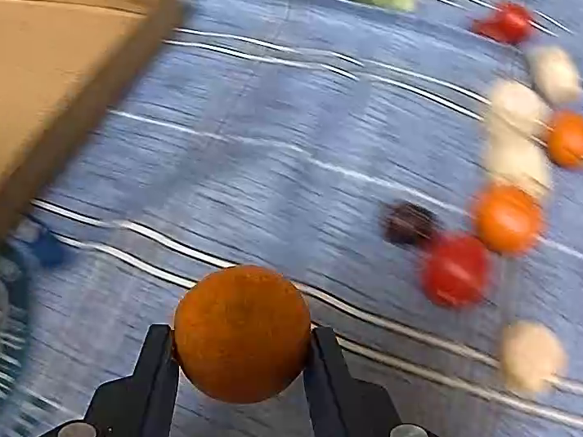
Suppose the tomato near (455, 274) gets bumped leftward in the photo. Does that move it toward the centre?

Yes.

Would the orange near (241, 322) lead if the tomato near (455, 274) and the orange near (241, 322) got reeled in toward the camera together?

Yes.

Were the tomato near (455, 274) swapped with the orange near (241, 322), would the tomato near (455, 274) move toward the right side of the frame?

No.

